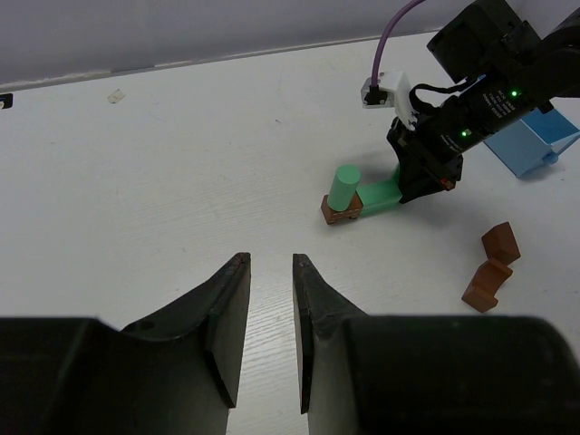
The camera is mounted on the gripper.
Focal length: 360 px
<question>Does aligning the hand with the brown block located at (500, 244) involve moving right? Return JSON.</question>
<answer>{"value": true}</answer>
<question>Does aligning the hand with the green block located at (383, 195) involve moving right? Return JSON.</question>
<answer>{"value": true}</answer>
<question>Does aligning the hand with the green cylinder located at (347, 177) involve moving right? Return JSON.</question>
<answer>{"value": true}</answer>
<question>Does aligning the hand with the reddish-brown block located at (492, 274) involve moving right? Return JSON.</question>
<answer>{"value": true}</answer>
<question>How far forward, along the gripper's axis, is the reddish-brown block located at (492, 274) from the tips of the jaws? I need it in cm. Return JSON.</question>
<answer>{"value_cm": 14.6}</answer>
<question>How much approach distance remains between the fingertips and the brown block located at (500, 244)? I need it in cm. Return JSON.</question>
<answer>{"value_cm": 18.2}</answer>
